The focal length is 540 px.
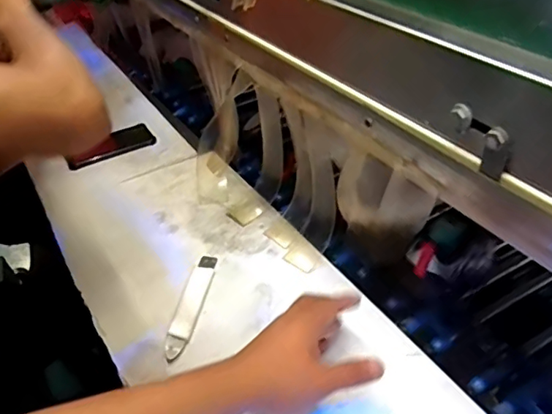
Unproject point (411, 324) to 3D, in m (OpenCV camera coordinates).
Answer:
(0.166, 0.145, 0.678)

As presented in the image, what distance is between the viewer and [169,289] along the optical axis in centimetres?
68.6

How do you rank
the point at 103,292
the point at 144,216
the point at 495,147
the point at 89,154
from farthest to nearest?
the point at 89,154 > the point at 144,216 > the point at 103,292 > the point at 495,147

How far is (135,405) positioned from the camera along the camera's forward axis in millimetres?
430

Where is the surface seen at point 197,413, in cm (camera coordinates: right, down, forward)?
(-6.5, 17.1, 44.3)

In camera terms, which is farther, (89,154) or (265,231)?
(89,154)

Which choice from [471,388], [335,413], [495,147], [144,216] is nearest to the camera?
[495,147]

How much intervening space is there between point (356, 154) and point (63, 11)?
1460 mm

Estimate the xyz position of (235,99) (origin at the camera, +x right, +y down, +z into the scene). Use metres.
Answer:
(-0.059, -0.156, 0.787)

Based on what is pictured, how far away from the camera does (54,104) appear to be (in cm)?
52.5

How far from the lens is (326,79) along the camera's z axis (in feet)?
1.92

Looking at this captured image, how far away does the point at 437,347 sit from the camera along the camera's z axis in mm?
654

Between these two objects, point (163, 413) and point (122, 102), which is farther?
point (122, 102)

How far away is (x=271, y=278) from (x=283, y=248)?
0.06 meters

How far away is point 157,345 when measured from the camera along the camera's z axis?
1.981ft

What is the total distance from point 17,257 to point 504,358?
6.234 ft

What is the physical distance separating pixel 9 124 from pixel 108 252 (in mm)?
279

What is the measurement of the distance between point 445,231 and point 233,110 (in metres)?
0.35

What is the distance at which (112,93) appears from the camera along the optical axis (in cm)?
114.8

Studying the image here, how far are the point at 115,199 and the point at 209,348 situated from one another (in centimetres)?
34.9

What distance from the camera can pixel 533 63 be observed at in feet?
1.34

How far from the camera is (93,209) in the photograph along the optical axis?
32.79 inches

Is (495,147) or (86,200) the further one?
(86,200)
